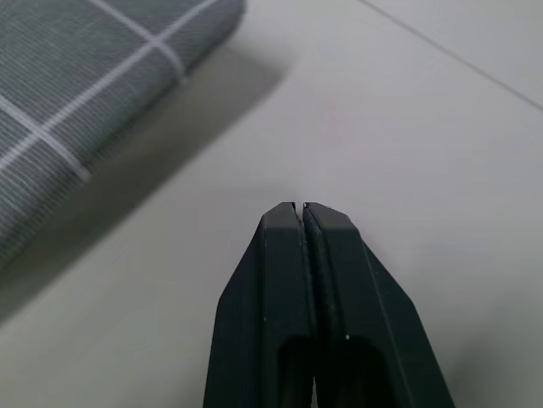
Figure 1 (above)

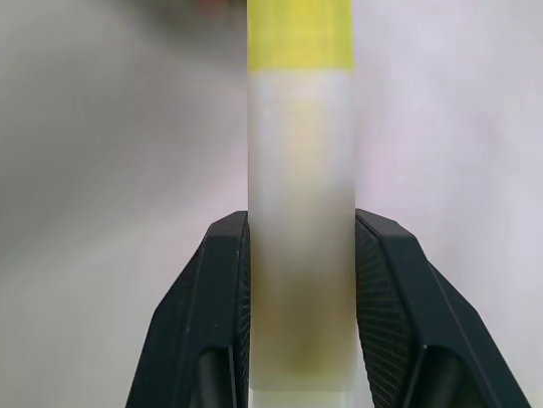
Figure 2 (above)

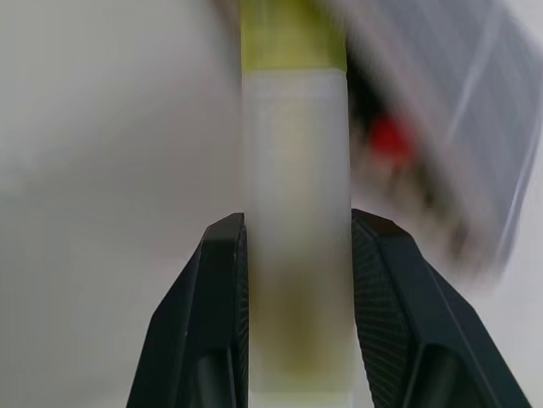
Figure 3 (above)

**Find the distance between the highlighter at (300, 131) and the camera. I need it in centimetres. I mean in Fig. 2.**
That's 8.5 cm.

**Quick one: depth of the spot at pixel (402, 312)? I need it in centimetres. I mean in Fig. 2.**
About 6.3 cm.

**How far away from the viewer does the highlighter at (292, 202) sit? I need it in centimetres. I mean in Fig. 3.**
8.7 cm.

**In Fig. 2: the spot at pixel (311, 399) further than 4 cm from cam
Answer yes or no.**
yes

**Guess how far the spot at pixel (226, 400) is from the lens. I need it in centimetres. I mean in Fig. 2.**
That's 6.2 cm.

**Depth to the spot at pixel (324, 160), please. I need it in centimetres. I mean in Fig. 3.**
It's about 8.8 cm away.

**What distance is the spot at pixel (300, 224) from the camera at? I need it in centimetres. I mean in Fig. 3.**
8.6 cm or so.

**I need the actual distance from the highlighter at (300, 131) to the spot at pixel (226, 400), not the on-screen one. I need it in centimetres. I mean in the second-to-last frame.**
That's roughly 5.4 cm.

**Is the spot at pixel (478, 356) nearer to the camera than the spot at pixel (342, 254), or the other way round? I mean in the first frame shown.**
The spot at pixel (342, 254) is nearer the lens.

